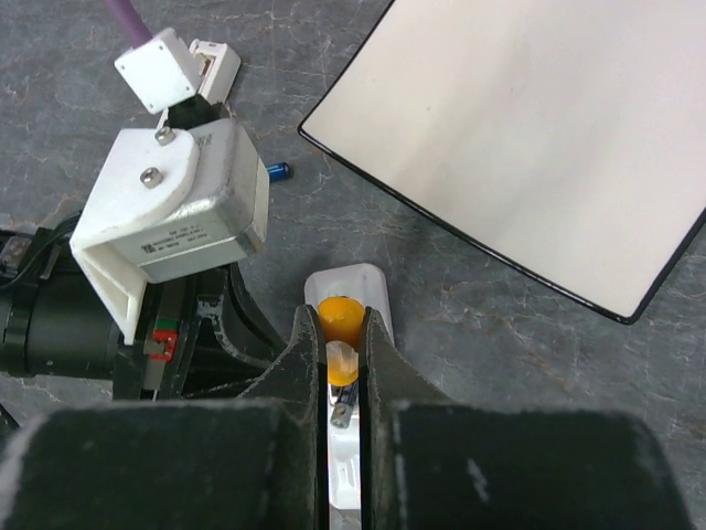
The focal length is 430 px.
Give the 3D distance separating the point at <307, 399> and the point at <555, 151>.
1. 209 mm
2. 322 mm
1

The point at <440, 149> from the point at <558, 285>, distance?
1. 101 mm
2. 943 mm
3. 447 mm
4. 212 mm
1

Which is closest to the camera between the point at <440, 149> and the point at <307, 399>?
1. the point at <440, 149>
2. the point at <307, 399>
2

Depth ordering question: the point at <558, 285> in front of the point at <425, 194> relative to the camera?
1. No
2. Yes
2

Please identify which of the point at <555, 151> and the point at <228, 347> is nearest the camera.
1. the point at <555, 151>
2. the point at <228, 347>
2

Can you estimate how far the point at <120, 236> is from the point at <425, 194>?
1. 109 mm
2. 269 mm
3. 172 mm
3

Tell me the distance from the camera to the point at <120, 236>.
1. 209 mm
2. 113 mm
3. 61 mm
2

